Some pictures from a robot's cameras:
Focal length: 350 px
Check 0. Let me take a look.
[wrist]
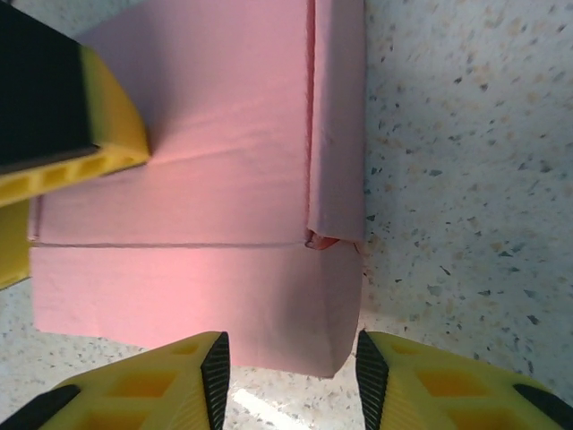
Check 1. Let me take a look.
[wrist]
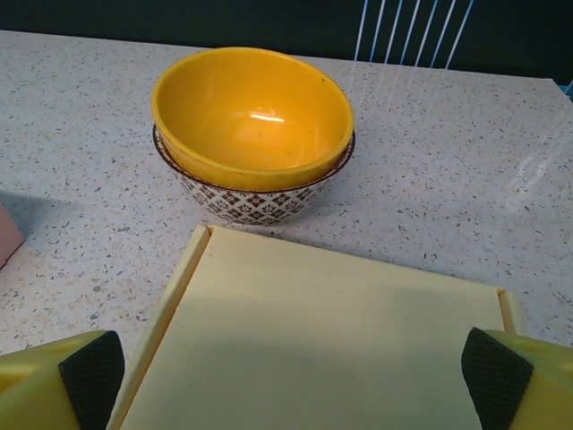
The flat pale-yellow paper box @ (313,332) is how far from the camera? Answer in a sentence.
The camera is separated from the flat pale-yellow paper box @ (313,332) by 0.143 metres.
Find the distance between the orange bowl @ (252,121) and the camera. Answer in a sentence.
In this image, the depth of the orange bowl @ (252,121) is roughly 0.239 metres.
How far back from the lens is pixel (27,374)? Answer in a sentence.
Pixel (27,374) appears at a camera distance of 0.067 metres.
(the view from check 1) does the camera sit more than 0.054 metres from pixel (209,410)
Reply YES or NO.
YES
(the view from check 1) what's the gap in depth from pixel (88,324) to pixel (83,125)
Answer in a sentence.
The depth gap between pixel (88,324) and the farther pixel (83,125) is 0.118 metres.
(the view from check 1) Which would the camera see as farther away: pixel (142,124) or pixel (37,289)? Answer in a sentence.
Of pixel (142,124) and pixel (37,289), the one sitting further away is pixel (142,124).
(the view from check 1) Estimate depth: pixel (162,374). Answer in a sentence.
The distance between the lens and pixel (162,374) is 0.129 metres.
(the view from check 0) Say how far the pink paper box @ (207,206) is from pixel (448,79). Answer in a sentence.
The real-world distance between the pink paper box @ (207,206) and pixel (448,79) is approximately 0.093 metres.
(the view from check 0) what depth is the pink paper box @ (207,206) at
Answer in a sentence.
The pink paper box @ (207,206) lies at roughly 0.117 metres from the camera.
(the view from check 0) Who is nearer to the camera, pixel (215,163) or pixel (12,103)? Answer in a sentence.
Weighing pixel (215,163) against pixel (12,103) for camera distance, the nearer is pixel (12,103).
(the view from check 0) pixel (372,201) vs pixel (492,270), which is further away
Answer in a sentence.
As for pixel (372,201) and pixel (492,270), the farther away is pixel (372,201).
